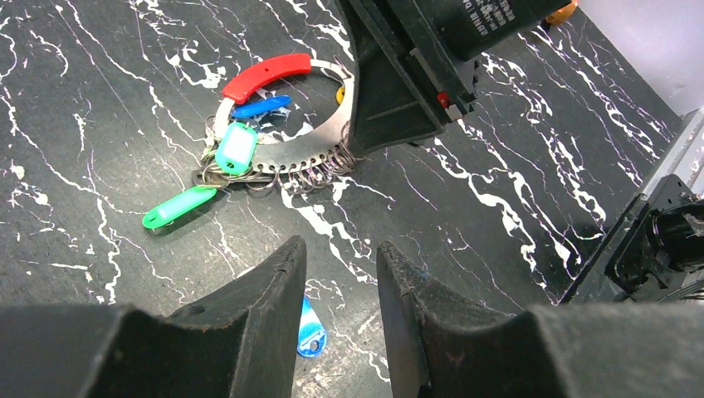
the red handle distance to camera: 11 in
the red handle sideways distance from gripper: 2 in to the left
